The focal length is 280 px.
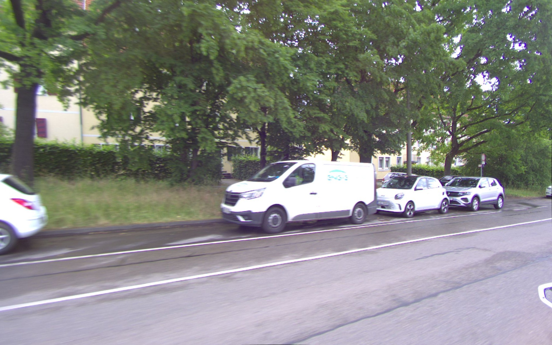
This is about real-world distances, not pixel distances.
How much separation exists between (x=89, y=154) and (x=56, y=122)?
6.92m

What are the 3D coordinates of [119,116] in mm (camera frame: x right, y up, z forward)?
(-4948, 1754, 8846)

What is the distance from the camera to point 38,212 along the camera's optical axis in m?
6.03

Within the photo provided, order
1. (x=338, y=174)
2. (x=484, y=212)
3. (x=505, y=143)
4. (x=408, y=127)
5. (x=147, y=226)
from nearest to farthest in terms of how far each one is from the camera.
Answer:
(x=147, y=226)
(x=338, y=174)
(x=484, y=212)
(x=408, y=127)
(x=505, y=143)

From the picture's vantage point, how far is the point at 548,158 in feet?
89.9

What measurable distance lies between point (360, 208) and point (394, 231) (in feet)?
5.11

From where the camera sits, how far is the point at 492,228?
8.12m

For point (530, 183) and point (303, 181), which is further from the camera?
point (530, 183)

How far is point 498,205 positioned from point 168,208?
51.8 ft

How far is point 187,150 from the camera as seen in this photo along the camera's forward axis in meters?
13.3

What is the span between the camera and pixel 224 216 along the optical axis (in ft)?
25.5

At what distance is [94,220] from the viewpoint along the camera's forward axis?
7648 mm

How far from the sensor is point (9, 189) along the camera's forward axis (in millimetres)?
5327

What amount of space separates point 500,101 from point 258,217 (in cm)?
2336

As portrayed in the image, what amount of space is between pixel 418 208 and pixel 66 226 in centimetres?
1172

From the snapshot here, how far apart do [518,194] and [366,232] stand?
2168 cm

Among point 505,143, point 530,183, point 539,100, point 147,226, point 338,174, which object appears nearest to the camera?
point 147,226

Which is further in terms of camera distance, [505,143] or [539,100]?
[505,143]

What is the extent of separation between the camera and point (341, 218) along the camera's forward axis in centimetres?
957

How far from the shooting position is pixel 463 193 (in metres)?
13.0

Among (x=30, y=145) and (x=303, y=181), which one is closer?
(x=303, y=181)

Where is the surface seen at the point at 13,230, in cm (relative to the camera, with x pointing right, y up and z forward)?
(-488, -99, 522)

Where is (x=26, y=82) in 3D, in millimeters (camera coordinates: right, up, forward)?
(-8123, 2864, 9152)
